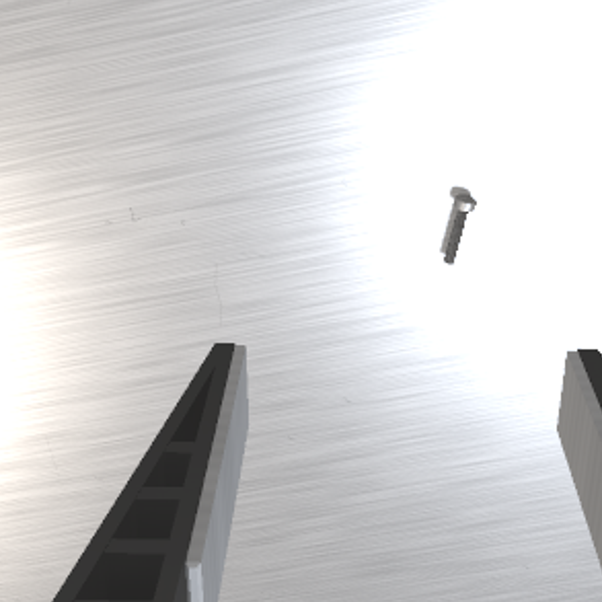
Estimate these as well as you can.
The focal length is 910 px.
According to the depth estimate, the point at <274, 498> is 290 millimetres from the camera.
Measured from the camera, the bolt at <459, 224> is 235 millimetres away.
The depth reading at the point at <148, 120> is 226 millimetres.
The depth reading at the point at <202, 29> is 214 millimetres.
